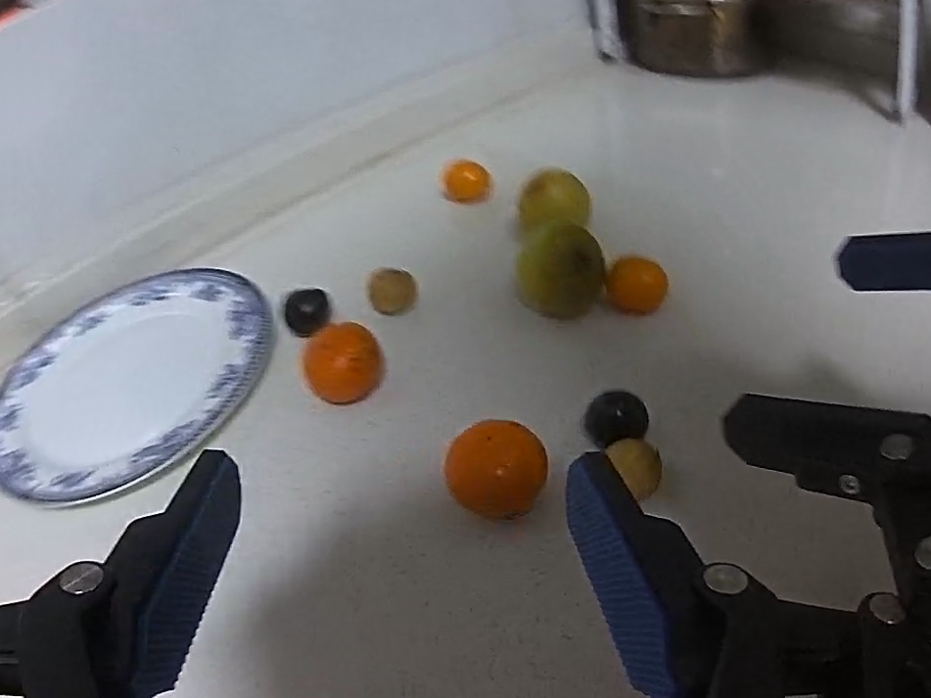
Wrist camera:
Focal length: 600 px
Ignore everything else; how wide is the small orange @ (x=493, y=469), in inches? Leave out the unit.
1.6
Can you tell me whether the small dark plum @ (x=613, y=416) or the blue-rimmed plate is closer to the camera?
small dark plum
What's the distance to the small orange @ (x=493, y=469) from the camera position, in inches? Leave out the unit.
8.6
